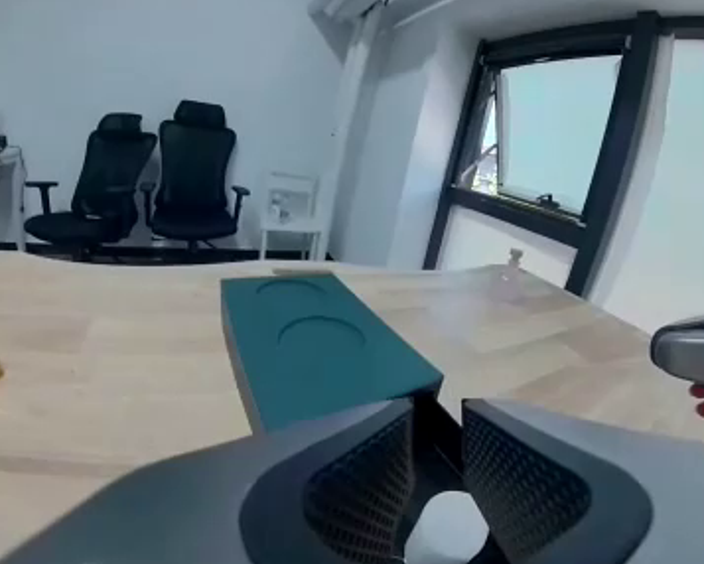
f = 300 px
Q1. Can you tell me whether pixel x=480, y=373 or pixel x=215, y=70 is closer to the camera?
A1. pixel x=480, y=373

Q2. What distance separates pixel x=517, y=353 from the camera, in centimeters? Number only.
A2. 40

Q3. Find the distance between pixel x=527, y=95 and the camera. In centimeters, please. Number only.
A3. 122

